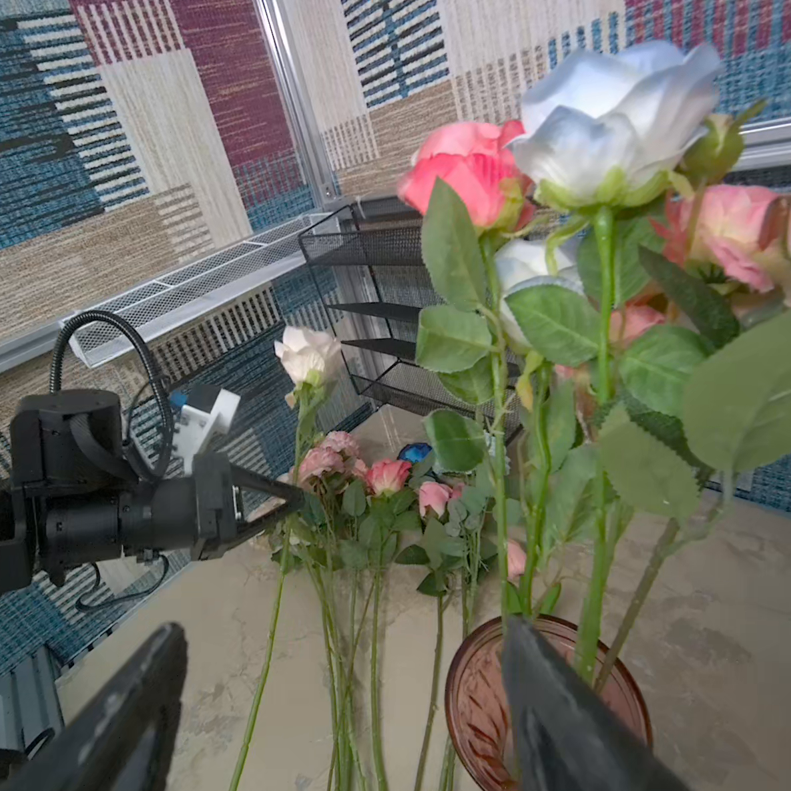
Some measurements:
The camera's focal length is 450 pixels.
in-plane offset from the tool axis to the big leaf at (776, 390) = right 6 inches / up 1 inch
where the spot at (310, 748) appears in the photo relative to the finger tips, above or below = below
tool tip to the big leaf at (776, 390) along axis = 3 inches
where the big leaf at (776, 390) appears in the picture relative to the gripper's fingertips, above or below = above
